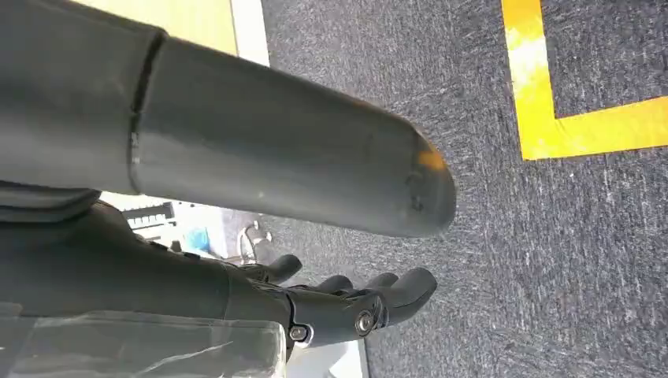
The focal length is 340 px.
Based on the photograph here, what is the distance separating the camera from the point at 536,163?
0.558m

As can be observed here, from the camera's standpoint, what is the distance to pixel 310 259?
1.307 m

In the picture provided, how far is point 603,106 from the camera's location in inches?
18.48

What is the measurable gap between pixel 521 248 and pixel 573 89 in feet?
0.904

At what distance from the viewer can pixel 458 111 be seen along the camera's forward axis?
66.8 centimetres

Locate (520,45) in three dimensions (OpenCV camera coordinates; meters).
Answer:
(0.302, -0.238, 0.548)

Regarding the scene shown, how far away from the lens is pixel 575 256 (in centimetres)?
53.1

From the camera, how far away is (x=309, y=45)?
41.96 inches

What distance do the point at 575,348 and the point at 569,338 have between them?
0.65 inches

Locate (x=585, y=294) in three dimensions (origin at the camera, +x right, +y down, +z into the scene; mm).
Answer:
(394, 161, 529)

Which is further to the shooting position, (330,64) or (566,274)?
(330,64)

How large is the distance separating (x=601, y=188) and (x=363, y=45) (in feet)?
1.999

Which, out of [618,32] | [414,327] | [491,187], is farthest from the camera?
[414,327]

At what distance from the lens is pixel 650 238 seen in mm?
452

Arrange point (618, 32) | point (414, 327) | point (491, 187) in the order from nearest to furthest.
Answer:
1. point (618, 32)
2. point (491, 187)
3. point (414, 327)

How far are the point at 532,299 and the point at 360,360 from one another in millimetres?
682

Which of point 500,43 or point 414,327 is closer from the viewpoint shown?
point 500,43

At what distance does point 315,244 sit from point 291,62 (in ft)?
2.123

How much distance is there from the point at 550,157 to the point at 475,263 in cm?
26.0

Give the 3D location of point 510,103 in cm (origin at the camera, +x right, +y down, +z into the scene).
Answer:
(30.0, -15.0, 57.6)

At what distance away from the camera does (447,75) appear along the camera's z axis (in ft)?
2.213

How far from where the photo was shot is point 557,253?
0.554m
